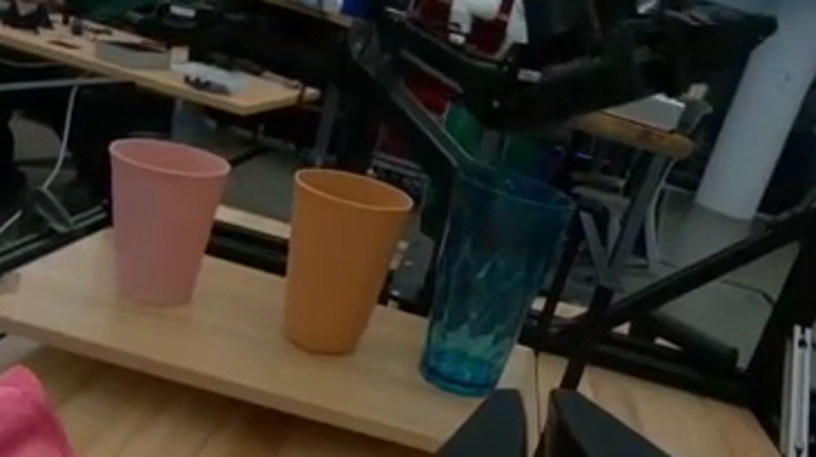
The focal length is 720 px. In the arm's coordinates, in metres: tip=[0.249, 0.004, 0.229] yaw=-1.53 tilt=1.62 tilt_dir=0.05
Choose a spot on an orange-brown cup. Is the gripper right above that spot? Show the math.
Orange-brown cup: pixel (351, 208)
Where the gripper would land: below the picture
Offset right in the picture ~ -0.086 m
Offset up in the picture ~ 0.381 m
Picture right, in the arm's axes = (cos(yaw), sin(yaw)) = (cos(-1.53), sin(-1.53)) = (0.041, -0.999)
Picture up, in the arm's axes = (-sin(yaw), cos(yaw)) = (0.999, 0.041)
Move = offset right * picture right + offset up * picture up = -0.086 * (0.041, -0.999) + 0.381 * (0.999, 0.041) = (0.377, 0.102) m
Target = tip + move = (0.249, 0.004) + (0.377, 0.102) = (0.626, 0.106) m
Length of the move = sqrt(0.377**2 + 0.102**2) = 0.391 m
Lined up (within 0.02 m)? 0.391 >= 0.02, so no
